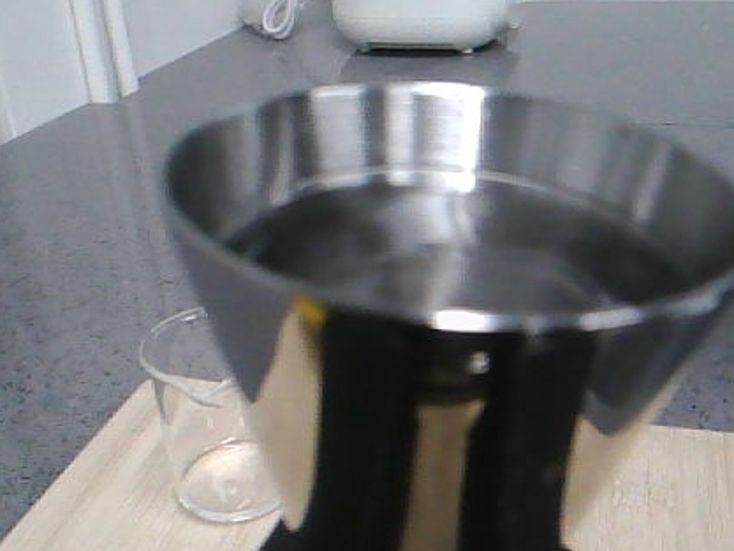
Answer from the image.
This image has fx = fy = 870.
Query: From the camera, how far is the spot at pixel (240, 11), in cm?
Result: That's 115.2cm.
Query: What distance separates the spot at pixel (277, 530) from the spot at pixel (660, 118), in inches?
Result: Roughly 28.2in in a straight line.
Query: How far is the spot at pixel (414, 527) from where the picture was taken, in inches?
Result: Its depth is about 2.7in.
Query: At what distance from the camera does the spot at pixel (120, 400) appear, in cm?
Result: 40.0cm from the camera.
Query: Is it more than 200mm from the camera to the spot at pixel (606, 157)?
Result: no
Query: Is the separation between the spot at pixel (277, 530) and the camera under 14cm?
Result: yes
